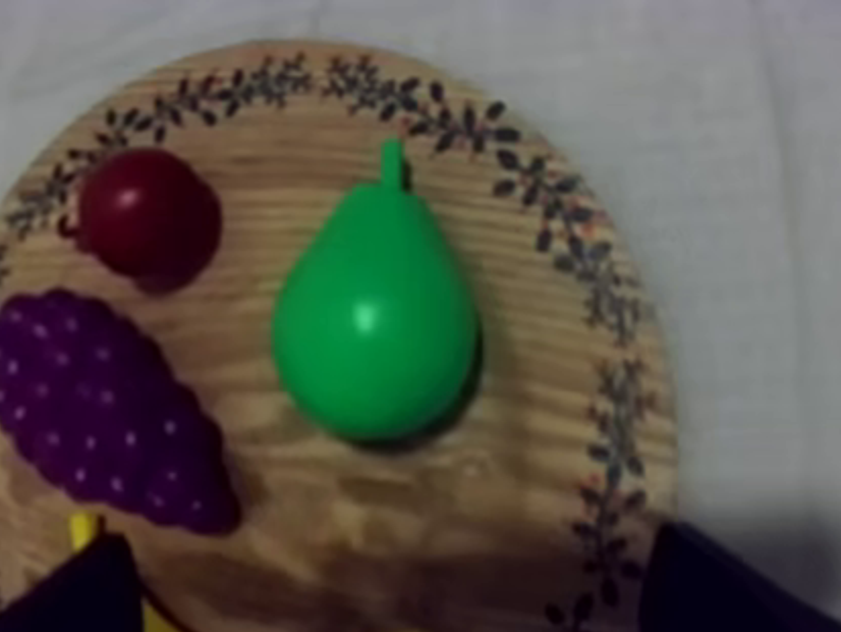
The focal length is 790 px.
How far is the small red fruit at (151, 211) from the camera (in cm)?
30.2
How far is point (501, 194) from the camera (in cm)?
27.4
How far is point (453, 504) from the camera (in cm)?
28.1
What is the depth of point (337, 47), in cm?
29.3
